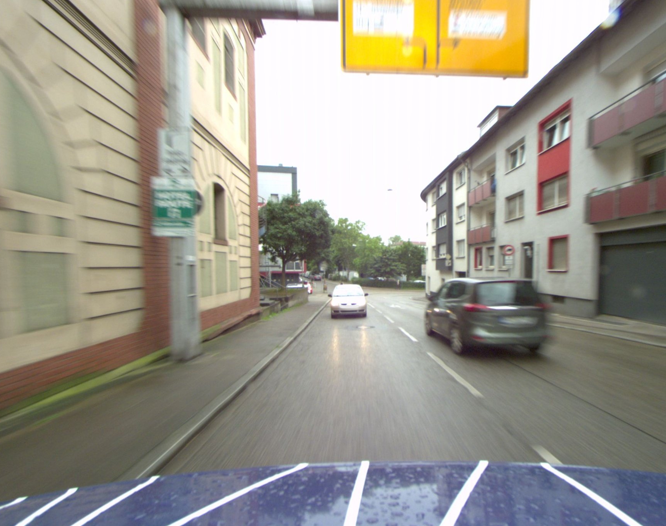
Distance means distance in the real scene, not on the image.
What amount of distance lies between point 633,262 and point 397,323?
27.7 feet

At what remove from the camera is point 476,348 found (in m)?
5.82

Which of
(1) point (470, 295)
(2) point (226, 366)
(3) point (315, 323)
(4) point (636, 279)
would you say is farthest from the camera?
(3) point (315, 323)

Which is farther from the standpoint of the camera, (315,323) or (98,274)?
(315,323)

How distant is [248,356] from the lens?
7.90 m

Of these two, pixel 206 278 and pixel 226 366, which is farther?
pixel 206 278

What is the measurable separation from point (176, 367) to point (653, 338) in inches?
488

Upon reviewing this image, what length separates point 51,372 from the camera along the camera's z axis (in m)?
4.64

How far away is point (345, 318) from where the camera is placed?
53.4 ft

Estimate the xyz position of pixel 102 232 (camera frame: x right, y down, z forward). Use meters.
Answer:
(-3.46, -0.44, 5.73)

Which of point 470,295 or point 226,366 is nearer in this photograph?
point 470,295

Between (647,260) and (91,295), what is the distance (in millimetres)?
14303

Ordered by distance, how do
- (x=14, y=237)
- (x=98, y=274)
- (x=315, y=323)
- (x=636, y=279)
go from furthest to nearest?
1. (x=315, y=323)
2. (x=636, y=279)
3. (x=98, y=274)
4. (x=14, y=237)

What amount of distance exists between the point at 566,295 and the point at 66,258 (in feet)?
52.3

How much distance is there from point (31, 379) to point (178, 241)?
2.94 meters

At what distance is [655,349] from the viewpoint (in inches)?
305

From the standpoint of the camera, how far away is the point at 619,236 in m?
11.3

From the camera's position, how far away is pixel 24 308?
4396 millimetres

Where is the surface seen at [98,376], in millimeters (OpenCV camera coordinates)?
(-3441, 1704, 5461)

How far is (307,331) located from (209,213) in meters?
5.21

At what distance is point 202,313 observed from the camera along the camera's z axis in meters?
9.07

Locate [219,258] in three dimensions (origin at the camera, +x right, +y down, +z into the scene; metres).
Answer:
(-3.16, -0.10, 10.32)

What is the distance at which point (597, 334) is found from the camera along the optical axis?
399 inches
